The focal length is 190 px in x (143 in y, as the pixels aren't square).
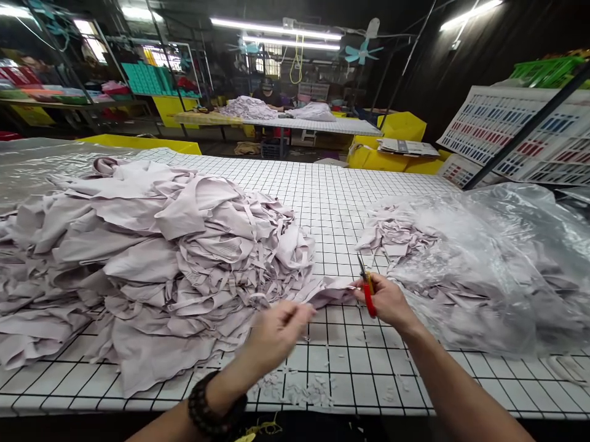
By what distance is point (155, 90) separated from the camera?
3647mm

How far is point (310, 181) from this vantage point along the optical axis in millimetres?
995

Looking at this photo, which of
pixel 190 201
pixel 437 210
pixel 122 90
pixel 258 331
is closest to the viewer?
pixel 258 331

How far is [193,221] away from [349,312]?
1.369ft

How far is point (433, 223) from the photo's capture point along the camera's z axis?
0.555 metres

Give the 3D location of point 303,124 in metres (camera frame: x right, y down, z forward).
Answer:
(0.107, -1.564, 2.351)

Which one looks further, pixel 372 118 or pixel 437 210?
pixel 372 118

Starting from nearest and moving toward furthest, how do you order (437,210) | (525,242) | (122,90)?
(525,242) < (437,210) < (122,90)

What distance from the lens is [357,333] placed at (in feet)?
1.281

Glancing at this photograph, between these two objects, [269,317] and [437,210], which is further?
[437,210]

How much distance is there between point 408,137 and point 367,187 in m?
1.568

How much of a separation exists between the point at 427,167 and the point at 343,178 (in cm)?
107.8

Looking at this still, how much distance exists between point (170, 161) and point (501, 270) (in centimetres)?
139.9

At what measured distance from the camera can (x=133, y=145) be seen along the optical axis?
144.1 centimetres

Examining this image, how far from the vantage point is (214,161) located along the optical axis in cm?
110.8

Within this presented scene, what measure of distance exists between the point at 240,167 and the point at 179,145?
65.1 cm

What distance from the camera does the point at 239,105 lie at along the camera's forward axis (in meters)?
2.314

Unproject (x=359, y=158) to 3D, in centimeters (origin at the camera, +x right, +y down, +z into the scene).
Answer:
(59.6, -76.6, 175.5)

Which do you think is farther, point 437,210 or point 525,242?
point 437,210

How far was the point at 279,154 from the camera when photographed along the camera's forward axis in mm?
2556

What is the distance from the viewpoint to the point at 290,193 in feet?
2.931

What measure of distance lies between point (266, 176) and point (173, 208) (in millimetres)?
734

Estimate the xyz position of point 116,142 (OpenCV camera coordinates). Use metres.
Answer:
(-1.304, -0.762, 1.480)
